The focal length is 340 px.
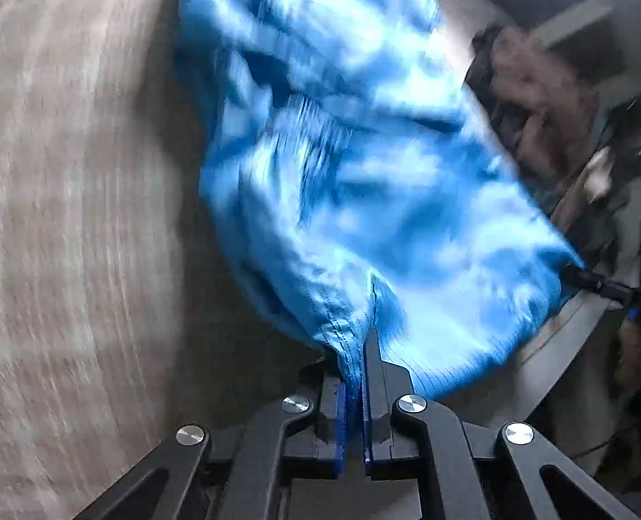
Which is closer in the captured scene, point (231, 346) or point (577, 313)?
point (231, 346)

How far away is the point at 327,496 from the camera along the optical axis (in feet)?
0.639

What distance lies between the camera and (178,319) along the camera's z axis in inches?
7.11

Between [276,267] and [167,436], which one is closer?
[276,267]

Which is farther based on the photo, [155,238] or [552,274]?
[552,274]

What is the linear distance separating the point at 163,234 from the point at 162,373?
0.079 metres

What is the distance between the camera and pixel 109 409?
0.482ft

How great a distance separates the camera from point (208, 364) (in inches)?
7.20

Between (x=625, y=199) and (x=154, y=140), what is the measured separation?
0.738m

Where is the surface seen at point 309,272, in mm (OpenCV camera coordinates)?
(-4, 4, 117)

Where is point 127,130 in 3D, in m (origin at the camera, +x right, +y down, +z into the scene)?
(-0.127, -0.081, 0.183)

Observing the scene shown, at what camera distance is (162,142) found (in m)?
0.195

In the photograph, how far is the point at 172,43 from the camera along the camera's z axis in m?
0.208

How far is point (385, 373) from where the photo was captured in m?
0.100

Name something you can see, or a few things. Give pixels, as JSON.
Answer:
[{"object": "pale striped rug", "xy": [54, 214]}]

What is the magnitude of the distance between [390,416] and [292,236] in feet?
0.228

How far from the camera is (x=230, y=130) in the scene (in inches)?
6.77

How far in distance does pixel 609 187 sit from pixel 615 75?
1116 millimetres
